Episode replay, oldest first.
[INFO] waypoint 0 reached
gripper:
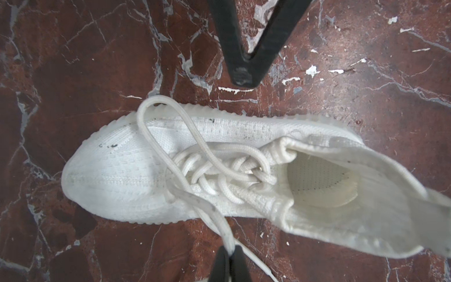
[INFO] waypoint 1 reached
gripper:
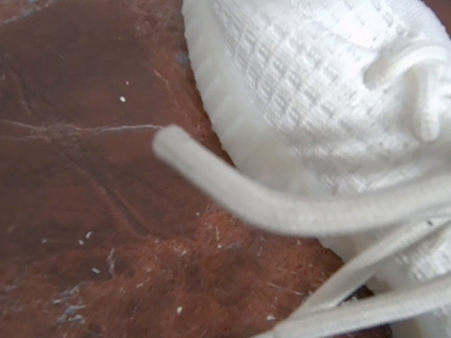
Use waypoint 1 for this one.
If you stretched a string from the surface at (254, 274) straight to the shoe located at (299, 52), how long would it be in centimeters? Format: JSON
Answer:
{"result_cm": 6.3}
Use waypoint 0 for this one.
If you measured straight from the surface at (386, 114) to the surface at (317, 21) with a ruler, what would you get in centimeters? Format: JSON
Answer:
{"result_cm": 10.1}
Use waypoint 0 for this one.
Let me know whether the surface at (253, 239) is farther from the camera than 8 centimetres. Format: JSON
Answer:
{"result": true}
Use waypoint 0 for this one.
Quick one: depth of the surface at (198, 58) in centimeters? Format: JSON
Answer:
{"result_cm": 18.0}
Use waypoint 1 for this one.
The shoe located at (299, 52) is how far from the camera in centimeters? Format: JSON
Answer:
{"result_cm": 9.8}
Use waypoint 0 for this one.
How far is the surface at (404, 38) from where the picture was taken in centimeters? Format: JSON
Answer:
{"result_cm": 17.2}
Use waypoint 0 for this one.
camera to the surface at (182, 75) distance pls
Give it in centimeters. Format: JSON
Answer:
{"result_cm": 18.1}
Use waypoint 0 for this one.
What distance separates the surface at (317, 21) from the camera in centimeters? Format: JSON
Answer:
{"result_cm": 17.4}
